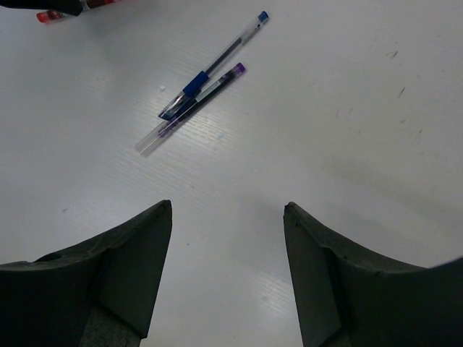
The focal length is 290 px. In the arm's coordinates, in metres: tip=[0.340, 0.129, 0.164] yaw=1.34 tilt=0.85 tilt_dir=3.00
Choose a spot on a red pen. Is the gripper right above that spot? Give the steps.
Red pen: at (45, 17)
Going straight down, the gripper lands at: (247, 186)
Error right in the picture ≈ -0.216 m
Error up in the picture ≈ 0.178 m
Picture right, in the arm's axes = (cos(yaw), sin(yaw)) = (cos(1.34), sin(1.34)) = (0.229, 0.973)
Picture up, in the arm's axes = (-sin(yaw), cos(yaw)) = (-0.973, 0.229)
Move = error right × picture right + error up × picture up = -0.216 × (0.229, 0.973) + 0.178 × (-0.973, 0.229) = (-0.223, -0.169) m
New position = tip + move = (0.340, 0.129) + (-0.223, -0.169) = (0.117, -0.040) m
Length of the move = √((-0.223)² + (-0.169)²) = 0.280 m
Lined up (within 0.02 m)? 0.280 ≥ 0.02, so no
